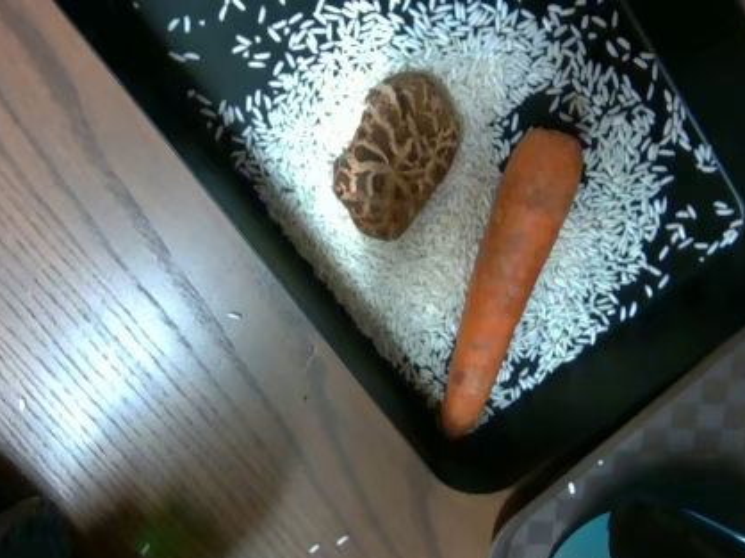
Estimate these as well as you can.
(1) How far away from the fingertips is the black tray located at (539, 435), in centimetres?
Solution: 17.9 cm.
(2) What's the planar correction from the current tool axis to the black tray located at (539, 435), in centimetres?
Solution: Right 8.7 cm, down 8.2 cm.
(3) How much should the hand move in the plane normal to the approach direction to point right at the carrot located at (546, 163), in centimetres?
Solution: Right 7.8 cm, up 3.1 cm.
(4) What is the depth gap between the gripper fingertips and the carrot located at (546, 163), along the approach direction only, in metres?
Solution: 0.149 m.
